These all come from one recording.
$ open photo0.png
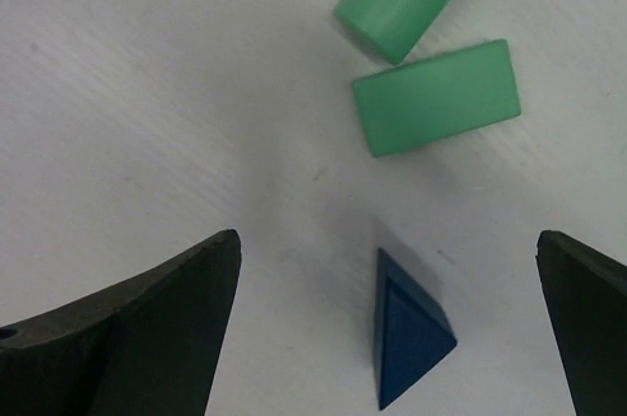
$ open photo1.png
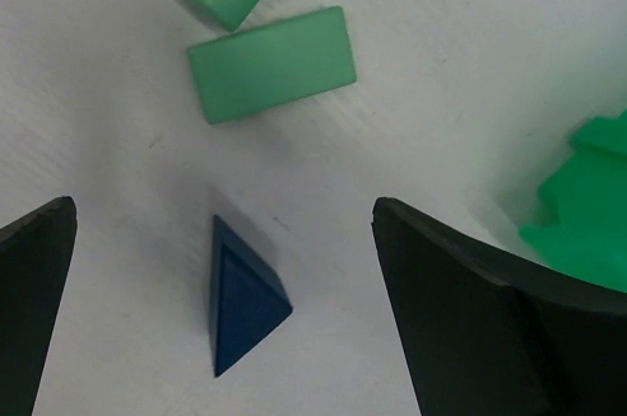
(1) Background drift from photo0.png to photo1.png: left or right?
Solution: left
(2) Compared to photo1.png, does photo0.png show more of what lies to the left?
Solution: yes
